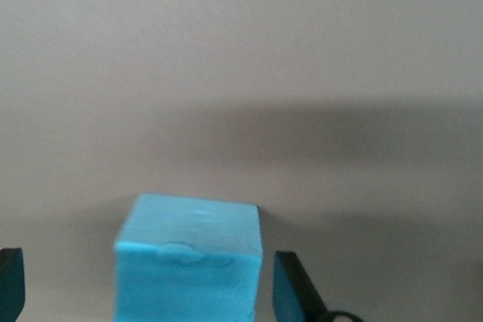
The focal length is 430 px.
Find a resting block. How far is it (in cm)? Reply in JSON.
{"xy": [189, 253], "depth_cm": 17.1}
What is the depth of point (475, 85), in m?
0.20
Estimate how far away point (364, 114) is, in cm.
21.3
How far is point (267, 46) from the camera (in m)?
0.21
